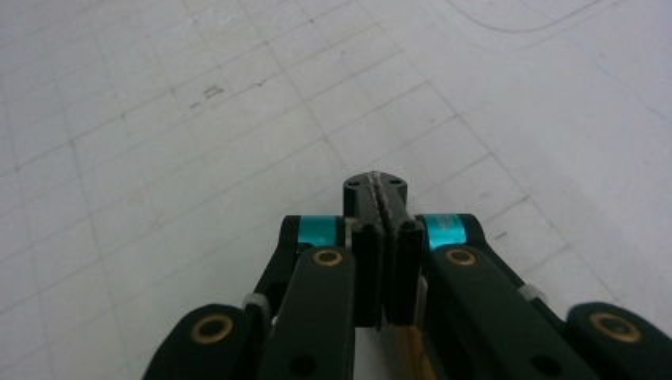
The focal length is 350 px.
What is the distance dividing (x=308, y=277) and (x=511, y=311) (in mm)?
34

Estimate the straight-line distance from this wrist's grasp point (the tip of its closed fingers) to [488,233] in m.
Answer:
0.04

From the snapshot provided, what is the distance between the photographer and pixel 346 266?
65 mm

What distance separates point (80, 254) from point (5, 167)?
0.06 metres

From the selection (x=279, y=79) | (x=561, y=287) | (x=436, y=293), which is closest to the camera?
(x=436, y=293)

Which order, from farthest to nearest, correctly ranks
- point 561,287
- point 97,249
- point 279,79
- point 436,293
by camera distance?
point 279,79 → point 97,249 → point 561,287 → point 436,293

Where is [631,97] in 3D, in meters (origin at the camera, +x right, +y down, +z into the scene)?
(0.110, -0.034, 0.127)

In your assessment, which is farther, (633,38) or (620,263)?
(633,38)

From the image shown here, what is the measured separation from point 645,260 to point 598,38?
90mm

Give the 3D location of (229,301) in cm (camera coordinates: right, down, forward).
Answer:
(-3.6, 3.8, 11.5)

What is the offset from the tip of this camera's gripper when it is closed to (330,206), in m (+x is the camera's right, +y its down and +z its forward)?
(-0.011, 0.000, 0.011)

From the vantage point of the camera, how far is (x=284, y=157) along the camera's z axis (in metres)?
0.13

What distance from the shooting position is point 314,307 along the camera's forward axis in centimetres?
5.5

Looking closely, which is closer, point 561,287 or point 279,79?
point 561,287

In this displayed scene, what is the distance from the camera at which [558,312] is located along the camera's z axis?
4.05 inches

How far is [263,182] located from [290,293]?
77mm

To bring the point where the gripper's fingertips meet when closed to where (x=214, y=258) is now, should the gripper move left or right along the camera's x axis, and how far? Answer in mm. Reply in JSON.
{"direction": "left", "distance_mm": 52}

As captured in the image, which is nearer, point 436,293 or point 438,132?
point 436,293

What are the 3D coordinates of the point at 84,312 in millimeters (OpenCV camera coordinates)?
(-87, 43, 119)

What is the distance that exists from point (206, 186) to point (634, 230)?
0.15m

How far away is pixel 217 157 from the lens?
0.448ft

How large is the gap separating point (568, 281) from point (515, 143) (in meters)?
0.05

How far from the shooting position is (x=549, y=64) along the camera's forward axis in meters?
0.14

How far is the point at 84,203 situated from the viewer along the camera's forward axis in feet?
0.44

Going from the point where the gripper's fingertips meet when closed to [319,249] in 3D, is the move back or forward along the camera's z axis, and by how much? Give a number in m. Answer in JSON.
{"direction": "back", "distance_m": 0.041}

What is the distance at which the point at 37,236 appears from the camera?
0.13m

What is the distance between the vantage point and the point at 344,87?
143mm
